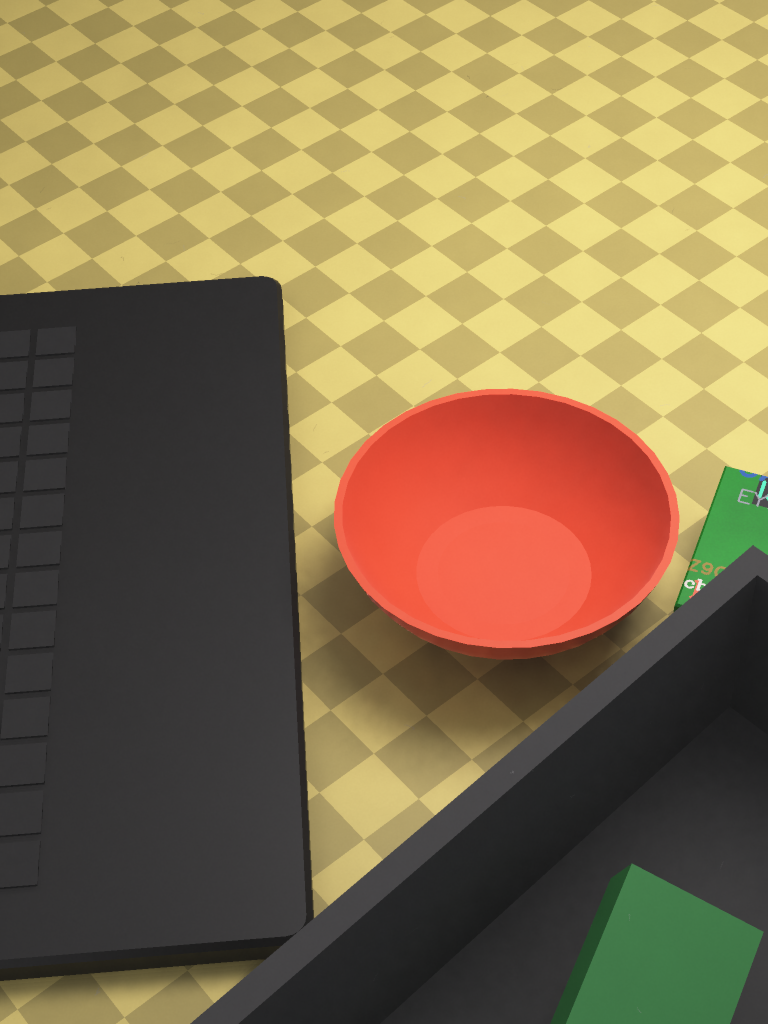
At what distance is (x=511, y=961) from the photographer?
1.725 ft

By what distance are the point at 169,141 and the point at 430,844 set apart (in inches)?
17.85

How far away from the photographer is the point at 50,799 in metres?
0.560

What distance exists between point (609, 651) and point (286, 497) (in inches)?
5.35

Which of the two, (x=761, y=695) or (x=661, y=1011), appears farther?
(x=761, y=695)

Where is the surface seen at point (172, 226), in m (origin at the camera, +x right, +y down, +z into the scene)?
(-0.097, -0.131, 0.773)

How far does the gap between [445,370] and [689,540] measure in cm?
13.1

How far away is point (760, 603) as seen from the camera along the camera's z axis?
539 millimetres

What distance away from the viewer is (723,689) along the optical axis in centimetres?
57.1

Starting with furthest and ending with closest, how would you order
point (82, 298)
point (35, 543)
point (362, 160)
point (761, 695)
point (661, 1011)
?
point (362, 160)
point (82, 298)
point (35, 543)
point (761, 695)
point (661, 1011)

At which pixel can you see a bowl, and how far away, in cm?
(506, 522), 64.4 cm

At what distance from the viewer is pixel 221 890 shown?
0.535 meters

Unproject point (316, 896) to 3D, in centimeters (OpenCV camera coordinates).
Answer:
(-2.2, 12.4, 54.6)

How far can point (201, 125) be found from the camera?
82.4 cm

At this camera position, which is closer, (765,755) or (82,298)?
(765,755)

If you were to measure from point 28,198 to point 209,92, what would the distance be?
0.113m

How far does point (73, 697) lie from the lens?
58.7 centimetres

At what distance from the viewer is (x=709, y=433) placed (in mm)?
676
